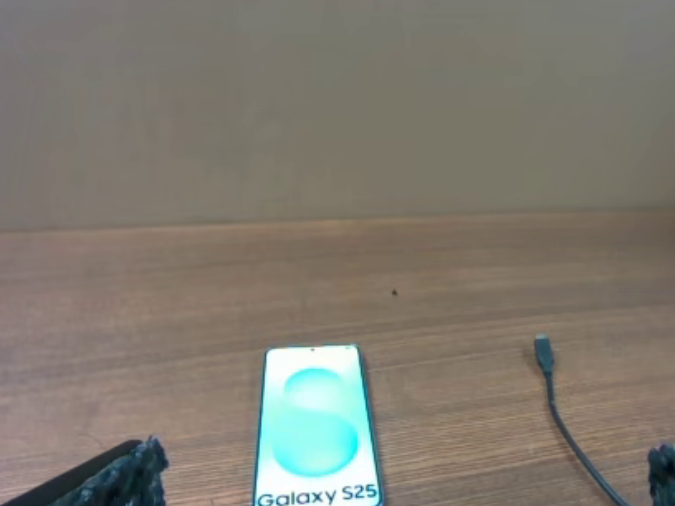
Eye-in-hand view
Viewed through the wrist-mounted camera, the phone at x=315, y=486 is displaced vertically from the gripper's boresight by six inches down.
Relative to the jaws, the side-to-side position of the phone is two inches left.
Looking through the camera, the phone is about eleven inches away.
